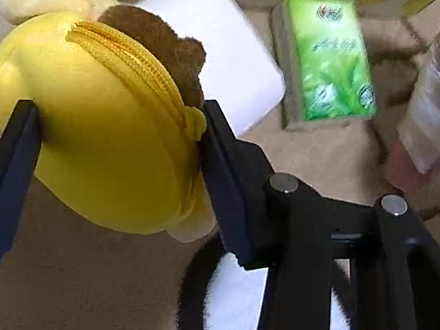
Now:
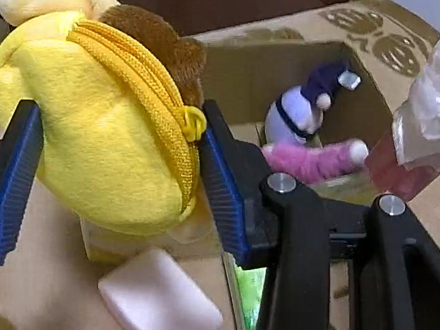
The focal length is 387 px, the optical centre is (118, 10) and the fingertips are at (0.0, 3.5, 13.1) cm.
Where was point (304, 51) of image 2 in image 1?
out of view
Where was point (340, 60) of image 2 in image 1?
out of view
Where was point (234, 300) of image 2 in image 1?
[280, 49]
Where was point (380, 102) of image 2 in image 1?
out of view
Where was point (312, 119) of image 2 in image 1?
out of view
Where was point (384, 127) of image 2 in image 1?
out of view
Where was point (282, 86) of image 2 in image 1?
out of view
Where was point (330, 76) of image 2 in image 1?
out of view
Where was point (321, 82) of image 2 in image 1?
out of view
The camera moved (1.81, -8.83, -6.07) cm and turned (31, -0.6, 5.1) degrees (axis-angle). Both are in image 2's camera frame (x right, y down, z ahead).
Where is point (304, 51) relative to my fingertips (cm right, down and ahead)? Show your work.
Same point in image 1: out of view, so can't triangulate
Estimated depth ≈ 32.0 cm
Right of the camera ≈ 16.8 cm
Down from the camera ≈ 3.7 cm
From the fingertips = (right, down, depth) - fingertips = (16.8, 3.7, 32.0) - (0.0, 3.5, 13.1) = (16.8, 0.2, 18.9) cm
Is that point where the fingertips would close? no
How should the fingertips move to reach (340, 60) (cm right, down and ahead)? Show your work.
Same point in image 1: out of view, so can't triangulate
Estimated depth ≈ 30.8 cm
Right of the camera ≈ 20.2 cm
Down from the camera ≈ 4.6 cm
From the fingertips = (right, down, depth) - fingertips = (20.2, 4.6, 30.8) - (0.0, 3.5, 13.1) = (20.2, 1.1, 17.7) cm
Is that point where the fingertips would close? no
